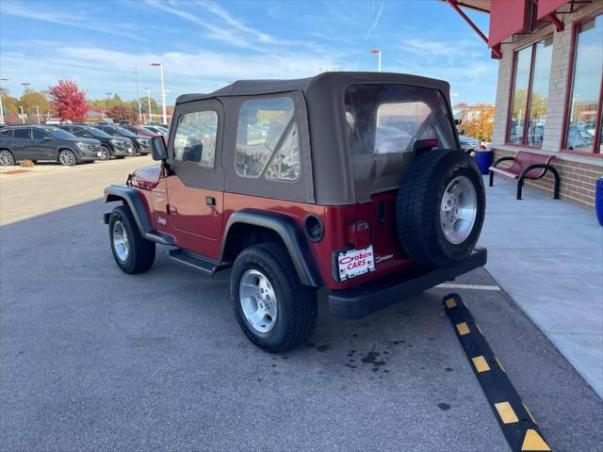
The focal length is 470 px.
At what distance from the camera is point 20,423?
2.83 m

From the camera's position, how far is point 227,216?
3.89 meters

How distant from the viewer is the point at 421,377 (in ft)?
10.6

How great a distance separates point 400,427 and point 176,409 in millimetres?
1370

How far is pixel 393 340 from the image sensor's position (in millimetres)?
3799

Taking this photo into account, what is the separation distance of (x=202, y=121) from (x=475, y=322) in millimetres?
2915

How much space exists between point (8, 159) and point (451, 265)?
69.5 feet

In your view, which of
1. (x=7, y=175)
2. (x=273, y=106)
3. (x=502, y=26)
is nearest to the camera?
(x=273, y=106)

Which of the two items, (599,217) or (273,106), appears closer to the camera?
(273,106)

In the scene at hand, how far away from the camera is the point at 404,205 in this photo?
320 cm

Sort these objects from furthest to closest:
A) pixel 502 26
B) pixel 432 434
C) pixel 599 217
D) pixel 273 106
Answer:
pixel 502 26, pixel 599 217, pixel 273 106, pixel 432 434

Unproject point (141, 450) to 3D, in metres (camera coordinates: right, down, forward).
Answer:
(-0.87, 1.23, 2.57)

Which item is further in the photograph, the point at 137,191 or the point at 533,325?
the point at 137,191

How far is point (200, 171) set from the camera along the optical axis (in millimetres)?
4152

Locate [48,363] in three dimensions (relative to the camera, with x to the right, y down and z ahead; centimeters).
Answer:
(-190, 103, 354)

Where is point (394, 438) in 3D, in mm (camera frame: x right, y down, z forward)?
(516, 1181, 2617)

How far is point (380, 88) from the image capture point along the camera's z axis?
136 inches

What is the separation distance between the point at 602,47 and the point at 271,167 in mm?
7959

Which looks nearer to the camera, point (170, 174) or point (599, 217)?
point (170, 174)

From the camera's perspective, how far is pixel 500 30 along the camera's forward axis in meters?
11.4

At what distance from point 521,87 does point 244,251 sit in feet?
37.3

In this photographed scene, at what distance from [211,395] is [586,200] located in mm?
7985

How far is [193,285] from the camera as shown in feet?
16.9
